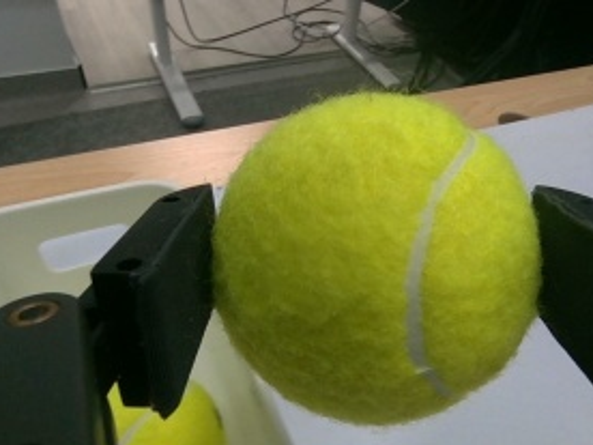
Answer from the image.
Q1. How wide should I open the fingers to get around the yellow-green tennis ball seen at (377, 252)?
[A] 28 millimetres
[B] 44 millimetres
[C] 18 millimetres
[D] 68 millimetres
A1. [D] 68 millimetres

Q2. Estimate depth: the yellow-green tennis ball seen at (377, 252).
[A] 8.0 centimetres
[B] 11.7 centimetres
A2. [A] 8.0 centimetres

